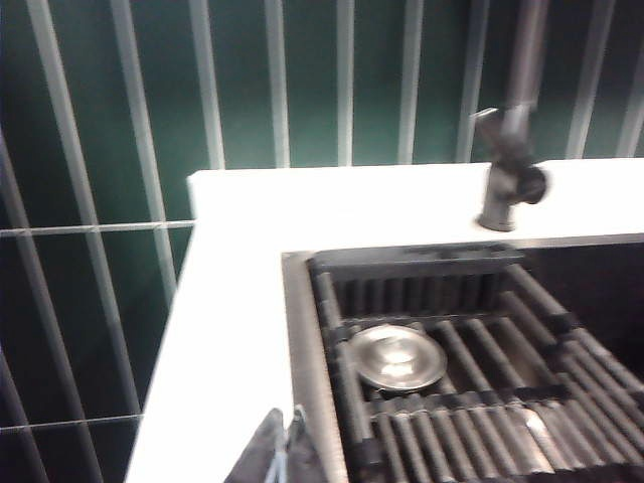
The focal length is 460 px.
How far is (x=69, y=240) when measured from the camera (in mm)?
559

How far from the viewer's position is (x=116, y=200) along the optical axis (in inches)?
21.60

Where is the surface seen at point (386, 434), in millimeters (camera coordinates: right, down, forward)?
(42, 144, 345)

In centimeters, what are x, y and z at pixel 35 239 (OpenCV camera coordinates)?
(-35.5, -0.3, 55.3)

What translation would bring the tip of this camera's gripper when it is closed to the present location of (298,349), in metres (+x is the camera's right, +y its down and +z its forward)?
(-0.013, 0.037, 0.227)

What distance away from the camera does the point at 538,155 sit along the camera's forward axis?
605 mm

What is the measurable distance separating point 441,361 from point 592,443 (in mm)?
124

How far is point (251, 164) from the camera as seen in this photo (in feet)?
1.819

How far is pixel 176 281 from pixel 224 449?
0.389m

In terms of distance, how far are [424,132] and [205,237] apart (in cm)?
29.4

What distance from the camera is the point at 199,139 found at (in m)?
0.534

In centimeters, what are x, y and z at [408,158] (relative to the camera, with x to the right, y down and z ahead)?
(9.8, -10.7, 57.9)

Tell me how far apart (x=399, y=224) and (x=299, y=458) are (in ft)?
1.583

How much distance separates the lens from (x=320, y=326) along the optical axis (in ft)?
1.247

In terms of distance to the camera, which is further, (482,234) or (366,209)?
(366,209)

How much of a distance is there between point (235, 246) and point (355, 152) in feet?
0.633

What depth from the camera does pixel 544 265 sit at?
1.621 feet

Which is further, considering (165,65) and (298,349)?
(165,65)

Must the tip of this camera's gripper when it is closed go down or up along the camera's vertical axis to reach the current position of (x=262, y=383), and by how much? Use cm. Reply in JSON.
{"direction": "down", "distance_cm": 5.2}

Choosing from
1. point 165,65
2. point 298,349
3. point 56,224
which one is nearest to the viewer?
point 298,349

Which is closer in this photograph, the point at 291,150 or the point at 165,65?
the point at 165,65

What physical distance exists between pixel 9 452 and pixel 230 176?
0.541m

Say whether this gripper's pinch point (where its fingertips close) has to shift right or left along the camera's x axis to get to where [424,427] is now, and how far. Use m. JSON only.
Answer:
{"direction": "right", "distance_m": 0.081}

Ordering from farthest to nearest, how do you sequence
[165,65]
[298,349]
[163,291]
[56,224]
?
[163,291]
[56,224]
[165,65]
[298,349]

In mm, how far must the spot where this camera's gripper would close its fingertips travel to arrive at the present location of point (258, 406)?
192

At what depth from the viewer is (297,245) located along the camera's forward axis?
1.622ft

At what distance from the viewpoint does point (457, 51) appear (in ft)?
1.758
